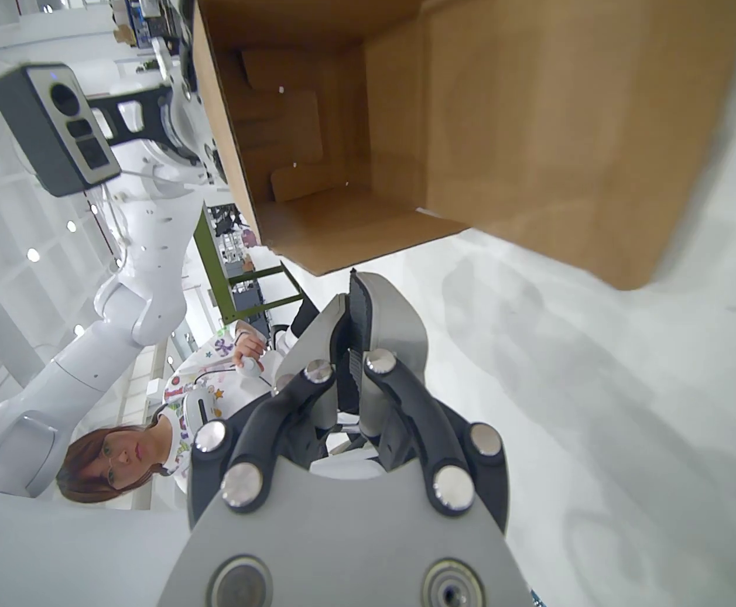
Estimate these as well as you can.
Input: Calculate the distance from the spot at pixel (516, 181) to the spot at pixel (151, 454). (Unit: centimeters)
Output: Looks like 92.1 centimeters.
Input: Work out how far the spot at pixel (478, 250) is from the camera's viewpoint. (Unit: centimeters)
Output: It's about 11.5 centimeters away.
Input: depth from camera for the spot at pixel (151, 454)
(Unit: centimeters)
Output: Maybe 65.6 centimeters.
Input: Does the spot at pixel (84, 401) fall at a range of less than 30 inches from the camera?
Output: yes
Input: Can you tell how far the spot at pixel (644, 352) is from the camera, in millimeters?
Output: The depth is 73 millimeters.
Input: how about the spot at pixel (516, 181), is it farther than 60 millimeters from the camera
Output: yes
